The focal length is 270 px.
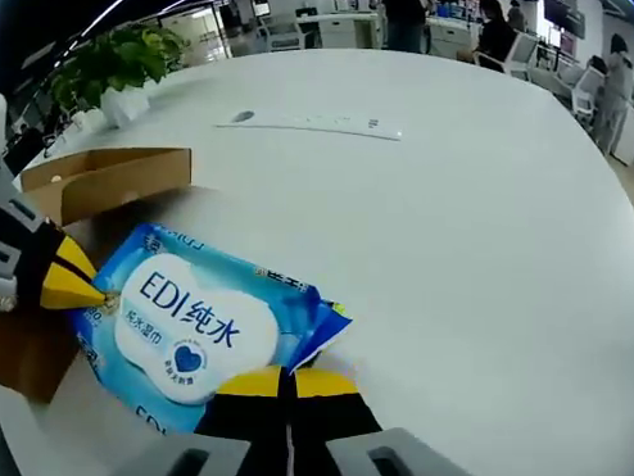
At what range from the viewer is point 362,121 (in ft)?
1.132

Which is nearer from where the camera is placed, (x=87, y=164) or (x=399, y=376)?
(x=399, y=376)

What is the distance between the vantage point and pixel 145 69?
1.598 ft

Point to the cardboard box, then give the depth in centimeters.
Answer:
(99,181), 15.9 centimeters

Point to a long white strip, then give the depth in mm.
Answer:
(317, 125), 348 mm

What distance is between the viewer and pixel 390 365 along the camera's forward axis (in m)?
0.146

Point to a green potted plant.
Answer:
[126, 66]

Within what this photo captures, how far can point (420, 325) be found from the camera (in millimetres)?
160

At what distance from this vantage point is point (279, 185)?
26.8 centimetres

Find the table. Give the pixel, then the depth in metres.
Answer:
[493, 227], 0.204 metres

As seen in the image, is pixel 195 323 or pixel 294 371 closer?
pixel 294 371

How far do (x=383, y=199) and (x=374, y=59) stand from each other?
0.574 meters

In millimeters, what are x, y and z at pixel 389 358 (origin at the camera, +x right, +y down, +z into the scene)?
(46, 72, 149)

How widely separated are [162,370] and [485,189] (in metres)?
0.309

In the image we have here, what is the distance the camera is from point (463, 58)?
1.831 meters

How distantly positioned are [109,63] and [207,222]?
0.582 m

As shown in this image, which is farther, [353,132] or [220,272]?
[353,132]

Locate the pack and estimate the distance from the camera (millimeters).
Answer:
[197, 330], 127 millimeters

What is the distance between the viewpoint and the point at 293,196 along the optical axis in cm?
25.4

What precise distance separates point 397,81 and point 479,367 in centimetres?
51.0

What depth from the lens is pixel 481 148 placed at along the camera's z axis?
286 millimetres

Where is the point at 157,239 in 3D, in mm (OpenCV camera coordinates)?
(-110, 0, 164)
